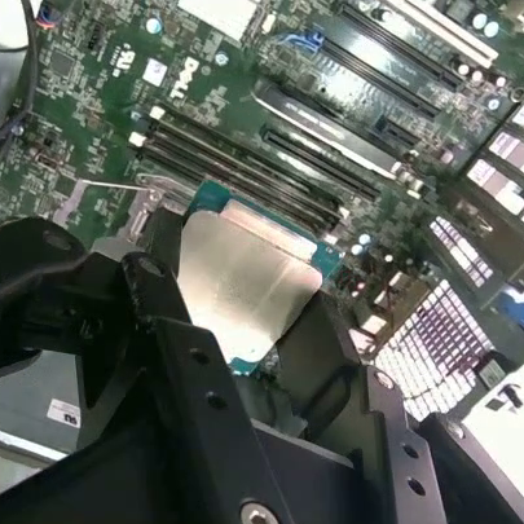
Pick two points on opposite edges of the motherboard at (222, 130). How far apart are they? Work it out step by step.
Actual size ≈ 31.3 cm
Edges: (20, 130), (494, 130)
Apparent size = 494 - 20 = 474 px
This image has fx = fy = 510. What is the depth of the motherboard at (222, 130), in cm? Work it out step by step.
Depth = focal length * actual size / apparent size = 510 * 31.3 / 474 = 33.7 cm
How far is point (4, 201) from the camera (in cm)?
36.5
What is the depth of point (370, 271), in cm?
38.7
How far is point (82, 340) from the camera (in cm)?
10.6
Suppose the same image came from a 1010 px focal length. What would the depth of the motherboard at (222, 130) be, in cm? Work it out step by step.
Depth = focal length * actual size / apparent size = 1010 * 31.3 / 474 = 66.7 cm
